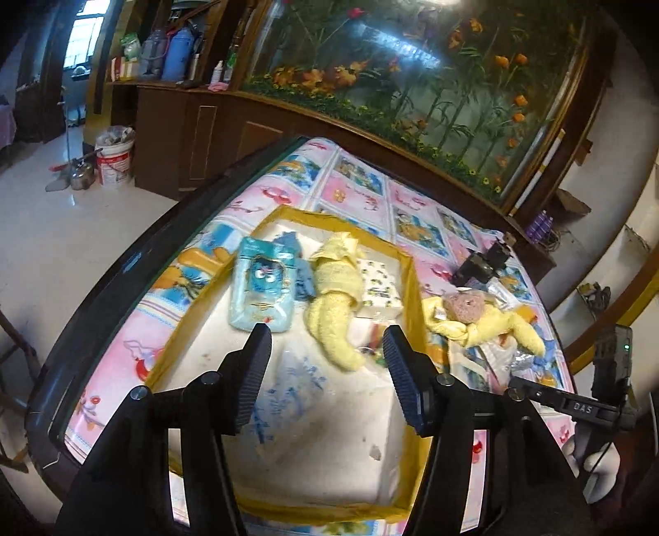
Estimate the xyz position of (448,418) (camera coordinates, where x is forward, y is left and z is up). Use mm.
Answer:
(56, -34, -42)

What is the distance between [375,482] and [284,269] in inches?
7.89

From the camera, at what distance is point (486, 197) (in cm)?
132.0

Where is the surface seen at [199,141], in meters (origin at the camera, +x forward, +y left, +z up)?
(1.214, 0.739, 0.747)

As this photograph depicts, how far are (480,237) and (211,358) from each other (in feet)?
2.468

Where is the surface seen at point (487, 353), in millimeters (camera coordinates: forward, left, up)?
(290, -226, -117)

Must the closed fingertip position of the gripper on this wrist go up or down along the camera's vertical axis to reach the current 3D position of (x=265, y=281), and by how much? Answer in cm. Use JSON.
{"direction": "up", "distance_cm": 2.5}

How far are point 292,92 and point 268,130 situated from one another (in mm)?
256

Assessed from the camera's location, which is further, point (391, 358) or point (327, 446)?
point (327, 446)

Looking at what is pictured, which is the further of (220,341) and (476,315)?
(476,315)

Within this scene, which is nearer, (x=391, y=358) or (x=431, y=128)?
(x=391, y=358)

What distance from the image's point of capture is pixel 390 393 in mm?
213

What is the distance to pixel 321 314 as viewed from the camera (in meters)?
0.217

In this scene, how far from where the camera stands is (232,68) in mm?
994

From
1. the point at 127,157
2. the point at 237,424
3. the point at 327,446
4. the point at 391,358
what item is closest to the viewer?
the point at 237,424

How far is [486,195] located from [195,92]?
1.802 metres

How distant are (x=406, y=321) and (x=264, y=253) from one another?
163mm

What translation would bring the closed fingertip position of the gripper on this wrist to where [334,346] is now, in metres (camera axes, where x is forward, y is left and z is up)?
(0.075, -0.007, -0.029)

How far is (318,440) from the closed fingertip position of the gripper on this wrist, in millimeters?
99

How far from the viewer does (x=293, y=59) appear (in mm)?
1010

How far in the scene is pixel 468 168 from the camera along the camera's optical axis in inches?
50.52

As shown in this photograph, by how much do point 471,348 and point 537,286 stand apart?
5.814 ft

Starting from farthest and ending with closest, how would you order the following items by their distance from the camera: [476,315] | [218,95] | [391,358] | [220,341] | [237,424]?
1. [218,95]
2. [476,315]
3. [220,341]
4. [391,358]
5. [237,424]

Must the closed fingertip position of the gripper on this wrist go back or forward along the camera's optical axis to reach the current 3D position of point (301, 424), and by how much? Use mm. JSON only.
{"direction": "forward", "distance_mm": 35}

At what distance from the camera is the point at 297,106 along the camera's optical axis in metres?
1.142

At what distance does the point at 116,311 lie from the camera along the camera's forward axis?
0.163 metres

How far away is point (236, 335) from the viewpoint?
0.200 metres
